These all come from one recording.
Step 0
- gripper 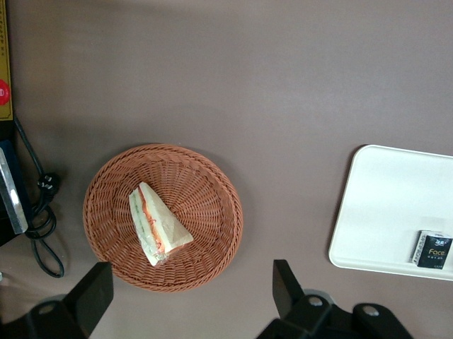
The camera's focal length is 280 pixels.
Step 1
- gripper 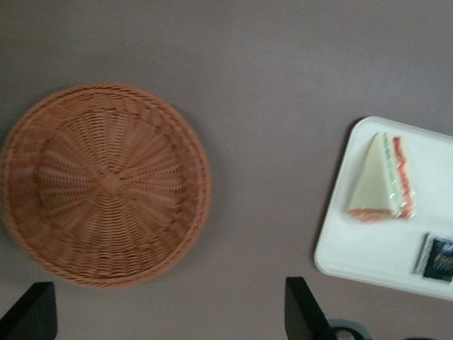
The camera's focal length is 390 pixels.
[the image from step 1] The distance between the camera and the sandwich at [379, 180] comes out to 61.9 cm.
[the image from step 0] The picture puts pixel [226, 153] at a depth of 52.8 cm.
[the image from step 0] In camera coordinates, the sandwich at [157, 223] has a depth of 46.3 cm.
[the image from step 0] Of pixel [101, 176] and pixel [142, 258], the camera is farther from pixel [142, 258].
